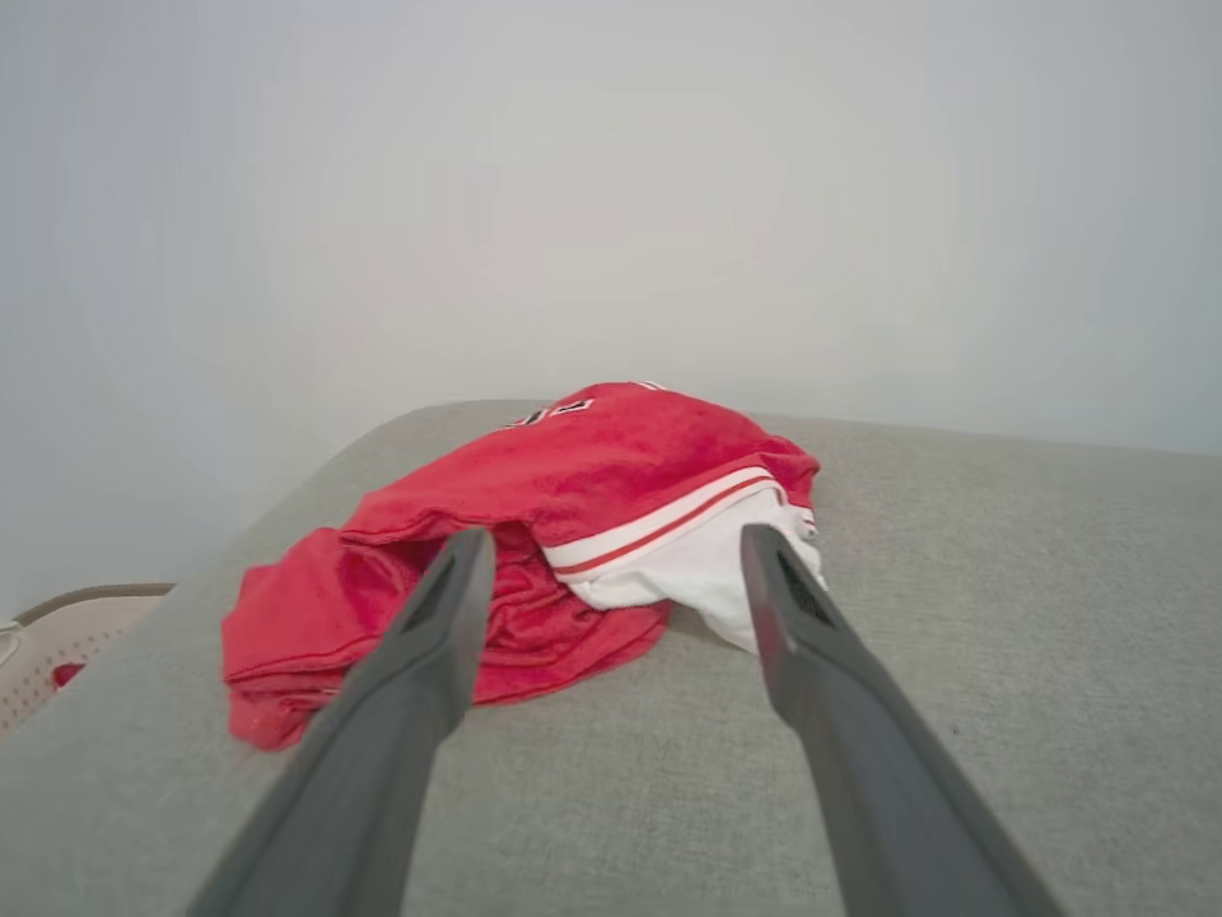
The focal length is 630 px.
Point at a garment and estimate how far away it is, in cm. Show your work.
Pixel: (612, 488)
Opposite edges: (228, 616), (809, 486)
Apparent size = sqrt((809 - 228)^2 + (616 - 486)^2) = 595 px
Actual size: about 28.2 cm
Depth = focal length * actual size / apparent size = 630 * 28.2 / 595 = 29.9 cm
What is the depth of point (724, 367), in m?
0.627
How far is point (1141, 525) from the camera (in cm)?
33.2
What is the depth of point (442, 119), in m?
0.551
